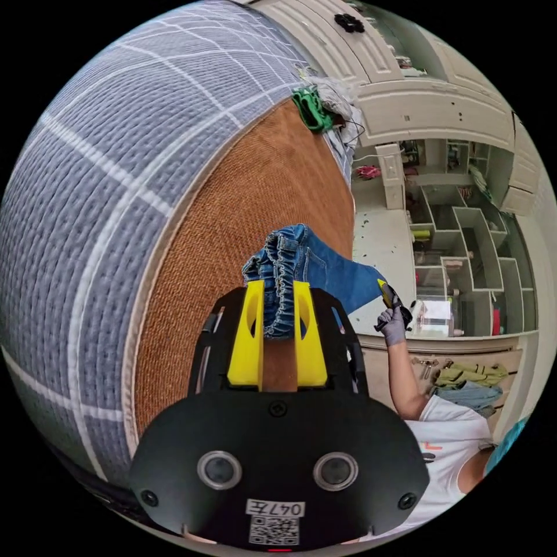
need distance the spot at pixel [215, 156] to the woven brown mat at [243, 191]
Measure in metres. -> ~0.09 metres
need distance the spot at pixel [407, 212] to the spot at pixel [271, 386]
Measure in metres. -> ~3.06 metres
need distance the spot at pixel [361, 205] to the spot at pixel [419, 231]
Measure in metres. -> ~1.09 metres
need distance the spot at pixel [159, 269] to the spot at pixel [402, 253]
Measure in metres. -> ~2.57 metres
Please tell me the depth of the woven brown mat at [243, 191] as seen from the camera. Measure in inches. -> ~11 inches
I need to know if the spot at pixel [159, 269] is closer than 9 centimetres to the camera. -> no
